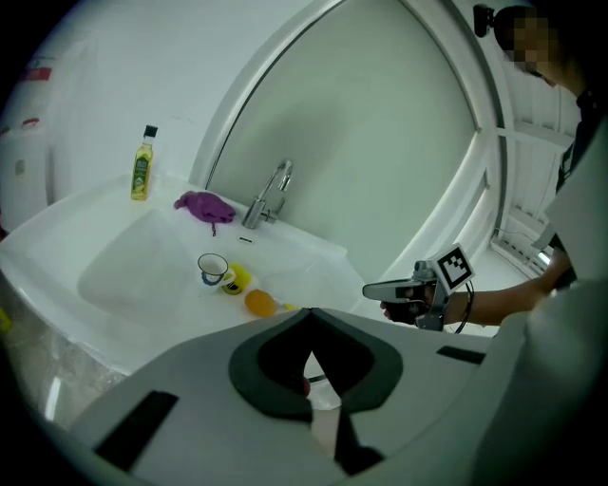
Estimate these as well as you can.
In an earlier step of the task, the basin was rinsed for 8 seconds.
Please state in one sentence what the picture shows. The picture shows a gripper's view of a white washbasin holding various items, with a person holding another gripper device on the right.
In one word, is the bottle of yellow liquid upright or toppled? Upright
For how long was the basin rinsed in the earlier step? 8 seconds
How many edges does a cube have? Twelve edges
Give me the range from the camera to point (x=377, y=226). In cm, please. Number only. 88.6
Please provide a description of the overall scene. The photograph shows a white washbasin with a chrome tap, set in front of a large mirror with a curved edge. A bottle of yellow liquid, a purple cloth, a white cup with a dark rim, and some yellow and orange items rest on or in the basin. On the right, a person holds a gripper device bearing a black-and-white square marker, while dark gripper jaws appear in the foreground.
